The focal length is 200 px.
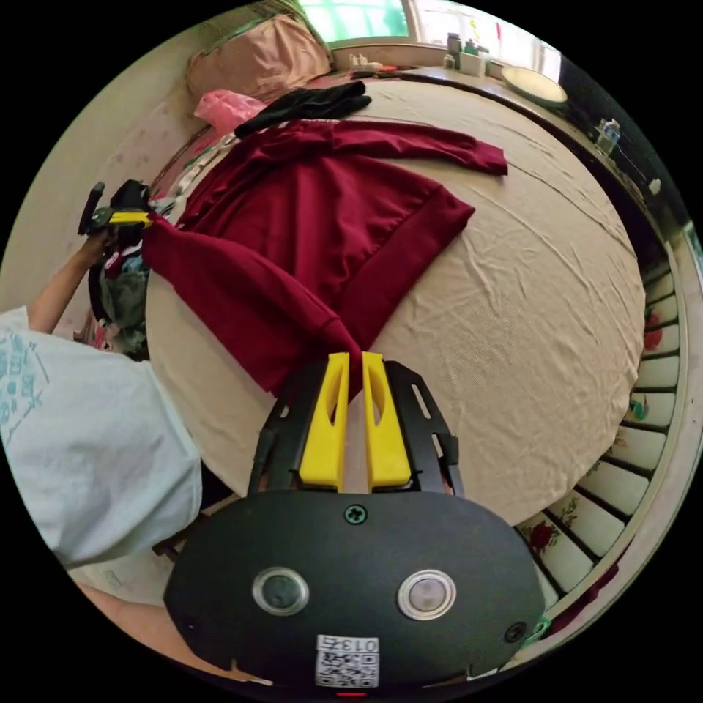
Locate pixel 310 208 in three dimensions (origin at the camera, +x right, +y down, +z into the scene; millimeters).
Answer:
(-57, -209, 243)

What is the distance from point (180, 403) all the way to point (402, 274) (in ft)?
1.320

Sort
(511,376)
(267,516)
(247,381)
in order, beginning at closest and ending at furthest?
(267,516) < (511,376) < (247,381)

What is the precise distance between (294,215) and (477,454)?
38.6 cm

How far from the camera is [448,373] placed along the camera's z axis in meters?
0.203

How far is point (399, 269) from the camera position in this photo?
0.207 metres

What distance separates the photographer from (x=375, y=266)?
21.3 cm

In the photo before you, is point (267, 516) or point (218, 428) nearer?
point (267, 516)

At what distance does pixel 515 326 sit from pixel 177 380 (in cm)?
51.5

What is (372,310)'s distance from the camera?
20.9cm

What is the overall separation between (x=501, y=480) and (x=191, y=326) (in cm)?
50.4

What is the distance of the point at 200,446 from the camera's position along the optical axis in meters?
0.261

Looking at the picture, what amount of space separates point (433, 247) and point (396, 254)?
0.044 metres

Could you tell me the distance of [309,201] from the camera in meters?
0.245

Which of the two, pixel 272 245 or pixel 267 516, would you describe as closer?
pixel 267 516

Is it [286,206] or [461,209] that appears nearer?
[461,209]

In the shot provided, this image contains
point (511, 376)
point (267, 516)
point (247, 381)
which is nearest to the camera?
point (267, 516)

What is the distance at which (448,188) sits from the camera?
220 millimetres

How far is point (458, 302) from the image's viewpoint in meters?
0.207

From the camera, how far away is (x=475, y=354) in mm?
199

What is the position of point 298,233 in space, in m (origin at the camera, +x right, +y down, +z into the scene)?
(-0.069, -0.160, 0.235)

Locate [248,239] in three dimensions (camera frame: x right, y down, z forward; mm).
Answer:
(-162, -183, 269)

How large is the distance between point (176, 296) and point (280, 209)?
10.32 inches
